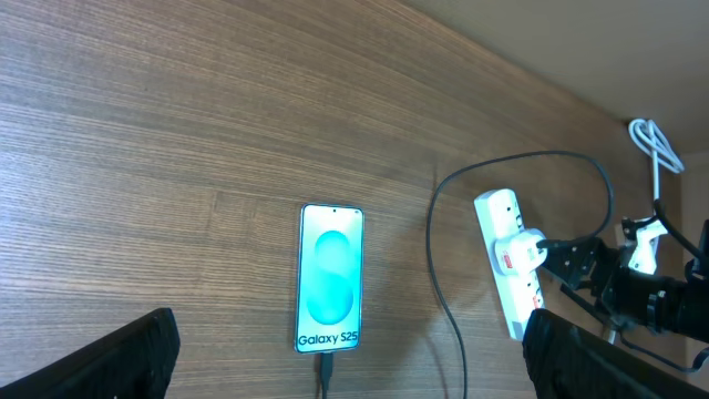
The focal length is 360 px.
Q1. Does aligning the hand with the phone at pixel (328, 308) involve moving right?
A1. No

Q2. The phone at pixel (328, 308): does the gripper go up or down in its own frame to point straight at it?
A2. Down

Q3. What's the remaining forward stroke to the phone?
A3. ~8.1 inches

